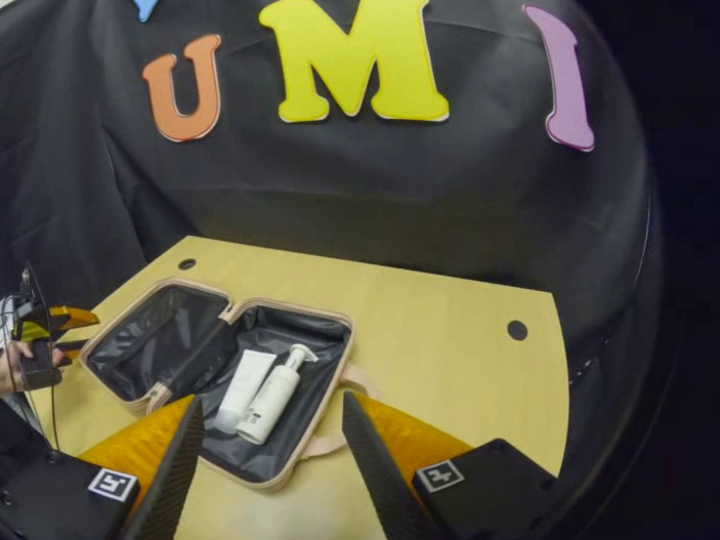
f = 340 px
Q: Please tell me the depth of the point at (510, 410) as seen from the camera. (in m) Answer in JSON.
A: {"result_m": 0.444}
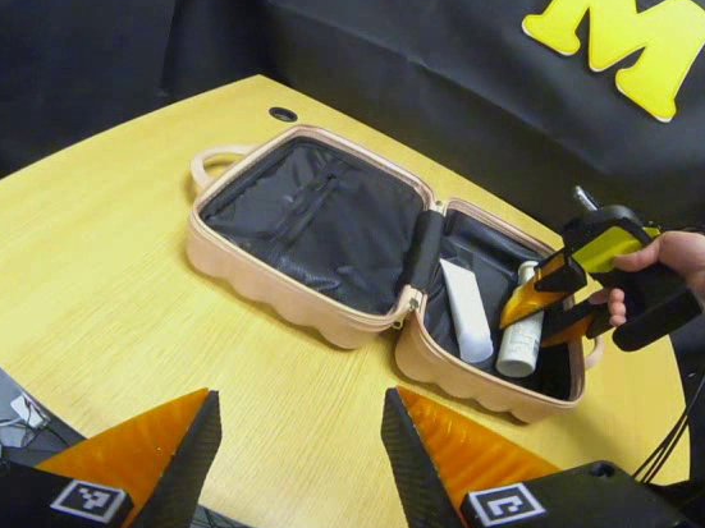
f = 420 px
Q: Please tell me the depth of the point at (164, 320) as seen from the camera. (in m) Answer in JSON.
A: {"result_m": 0.299}
